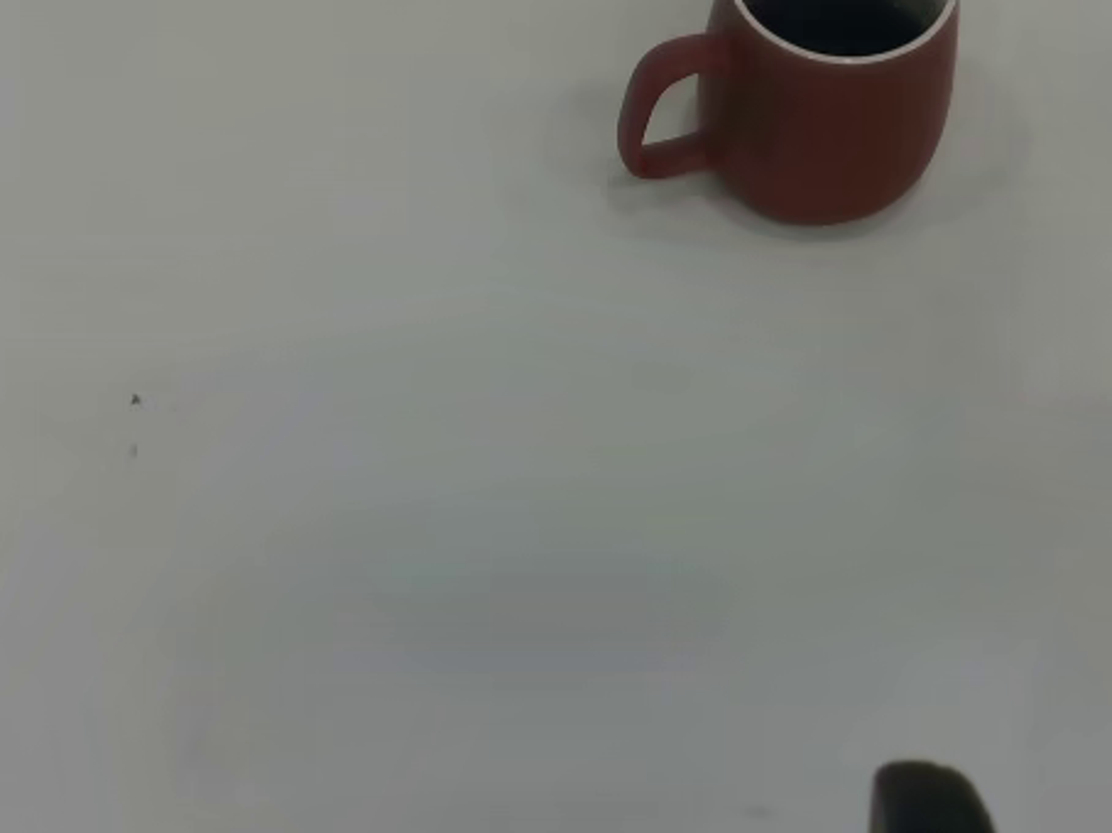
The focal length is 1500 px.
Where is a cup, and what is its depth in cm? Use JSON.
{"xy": [824, 123], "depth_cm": 51.6}
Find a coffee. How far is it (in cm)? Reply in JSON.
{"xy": [834, 18], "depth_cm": 56.8}
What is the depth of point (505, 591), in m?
0.51
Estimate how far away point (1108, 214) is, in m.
0.58
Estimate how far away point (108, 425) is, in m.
0.53
